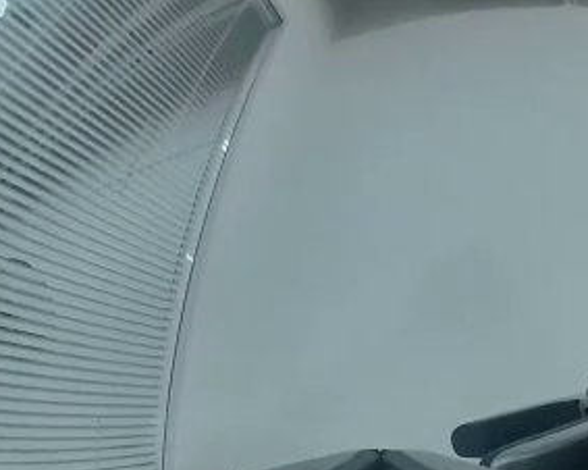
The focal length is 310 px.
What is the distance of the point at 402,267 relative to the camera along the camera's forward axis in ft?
2.648

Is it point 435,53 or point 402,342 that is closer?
point 402,342

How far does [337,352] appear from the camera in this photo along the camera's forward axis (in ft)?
2.620

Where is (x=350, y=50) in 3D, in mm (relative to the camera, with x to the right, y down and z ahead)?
(217, -862, 1391)

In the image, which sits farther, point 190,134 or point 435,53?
point 435,53

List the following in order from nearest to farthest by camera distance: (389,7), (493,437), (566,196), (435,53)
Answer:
(493,437) < (566,196) < (435,53) < (389,7)

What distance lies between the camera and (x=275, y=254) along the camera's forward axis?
1.052 meters

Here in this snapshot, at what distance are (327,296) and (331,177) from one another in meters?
0.416

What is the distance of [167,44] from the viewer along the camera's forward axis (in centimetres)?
83.1

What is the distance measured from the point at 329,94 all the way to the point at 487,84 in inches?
24.63

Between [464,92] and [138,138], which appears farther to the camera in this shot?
[464,92]

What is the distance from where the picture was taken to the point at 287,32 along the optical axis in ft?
4.192

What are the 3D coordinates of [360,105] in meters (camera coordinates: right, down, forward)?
(0.234, -0.506, 1.180)

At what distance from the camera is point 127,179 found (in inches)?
28.97

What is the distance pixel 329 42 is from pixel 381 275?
1285 millimetres

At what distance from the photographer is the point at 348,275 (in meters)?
0.883

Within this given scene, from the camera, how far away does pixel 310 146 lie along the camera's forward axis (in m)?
1.203

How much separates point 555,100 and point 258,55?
1030mm

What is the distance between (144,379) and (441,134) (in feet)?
3.537

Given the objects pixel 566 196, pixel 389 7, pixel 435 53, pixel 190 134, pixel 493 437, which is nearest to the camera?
pixel 493 437

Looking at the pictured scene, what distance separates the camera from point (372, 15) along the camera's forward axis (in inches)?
57.94

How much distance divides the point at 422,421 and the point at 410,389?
0.083 metres

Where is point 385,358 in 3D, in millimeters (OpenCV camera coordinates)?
(222, 312, 725)
